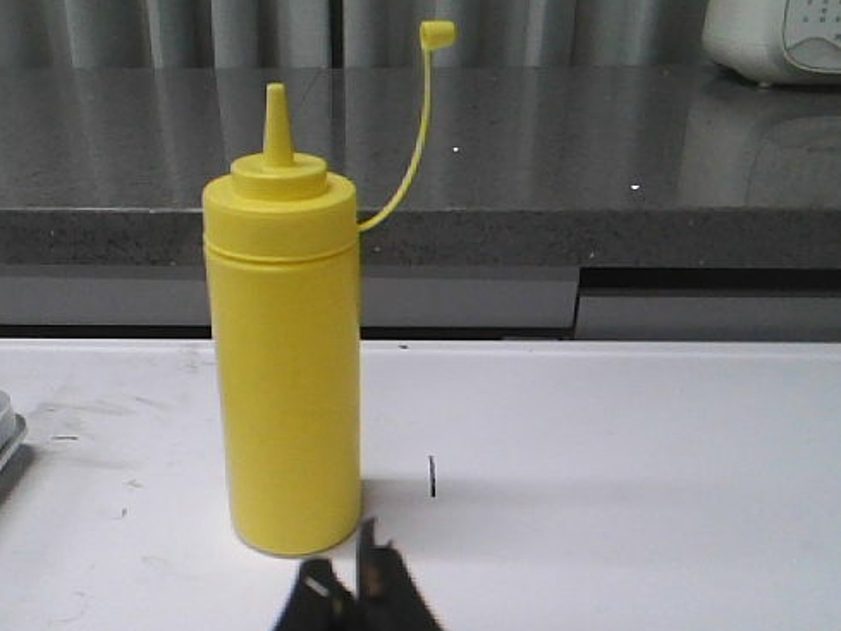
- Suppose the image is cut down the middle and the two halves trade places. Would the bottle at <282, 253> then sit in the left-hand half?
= no
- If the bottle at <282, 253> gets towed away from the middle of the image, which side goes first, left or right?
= left
